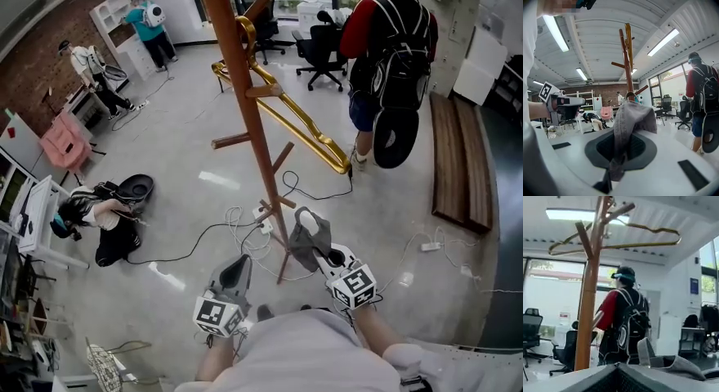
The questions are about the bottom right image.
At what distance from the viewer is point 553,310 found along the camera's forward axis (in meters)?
3.27

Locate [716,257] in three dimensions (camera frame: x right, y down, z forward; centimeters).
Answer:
(344.2, -130.0, 441.6)

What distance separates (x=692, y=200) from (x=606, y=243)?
6.823 ft

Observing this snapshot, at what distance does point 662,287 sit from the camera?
364.1cm

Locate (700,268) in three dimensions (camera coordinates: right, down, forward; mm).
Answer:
(2439, -776, 3962)

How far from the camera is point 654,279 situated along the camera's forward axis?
3.63m

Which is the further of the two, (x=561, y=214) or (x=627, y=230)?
(x=627, y=230)

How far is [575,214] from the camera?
171.2 centimetres

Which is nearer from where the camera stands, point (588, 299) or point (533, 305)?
point (588, 299)

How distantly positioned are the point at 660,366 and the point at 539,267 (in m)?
4.00

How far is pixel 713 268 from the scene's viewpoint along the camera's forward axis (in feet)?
13.97

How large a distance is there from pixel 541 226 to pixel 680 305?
3.92 metres

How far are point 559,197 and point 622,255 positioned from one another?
2022 millimetres

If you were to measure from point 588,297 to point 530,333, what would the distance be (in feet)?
10.22

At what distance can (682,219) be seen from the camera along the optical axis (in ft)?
7.15

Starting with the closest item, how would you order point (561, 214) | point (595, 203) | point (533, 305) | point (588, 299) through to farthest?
1. point (588, 299)
2. point (561, 214)
3. point (595, 203)
4. point (533, 305)

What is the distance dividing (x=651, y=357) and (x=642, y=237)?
300.7 cm

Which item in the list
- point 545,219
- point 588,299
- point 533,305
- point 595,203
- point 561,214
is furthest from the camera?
point 533,305

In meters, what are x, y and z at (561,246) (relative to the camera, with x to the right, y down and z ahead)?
(-1.502, -1.204, 3.216)

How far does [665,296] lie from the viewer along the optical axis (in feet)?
11.80

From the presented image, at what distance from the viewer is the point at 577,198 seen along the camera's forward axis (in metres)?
1.84

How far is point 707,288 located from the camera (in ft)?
13.59

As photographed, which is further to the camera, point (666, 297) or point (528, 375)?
point (666, 297)
